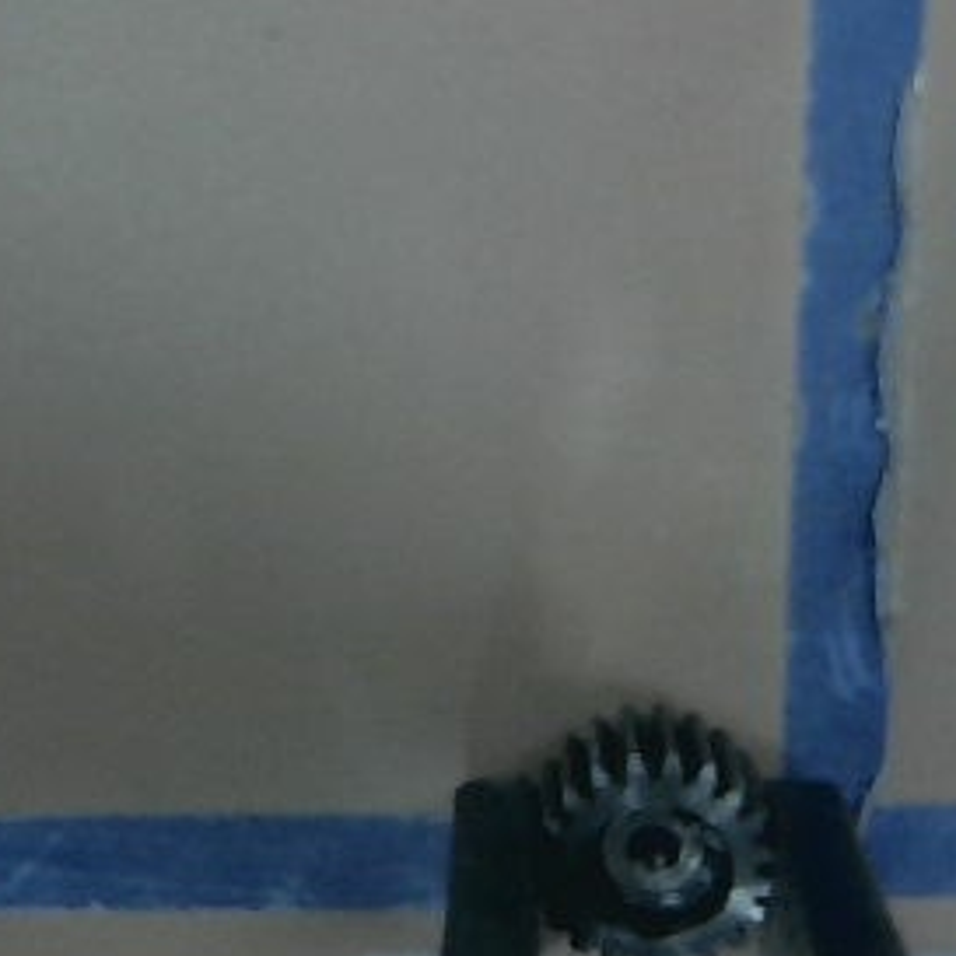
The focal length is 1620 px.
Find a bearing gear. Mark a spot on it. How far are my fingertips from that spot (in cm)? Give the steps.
Where the fingertips would meet: at (646, 883), depth ≈ 16.0 cm
Bearing gear: at (656, 810), depth ≈ 14.8 cm
Ahead = object depth - fingertip depth = 14.8 - 16.0 = -1.2 cm
Right of the fingertips ≈ 0.0 cm
Down from the fingertips ≈ -1.1 cm
Straight-line distance = √(ahead² + right² + down²) = √((-1.2)² + 0.0² + (-1.1)²) = 1.6 cm
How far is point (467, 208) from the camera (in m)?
0.145
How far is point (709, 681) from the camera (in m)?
0.154
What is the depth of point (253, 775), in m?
0.155
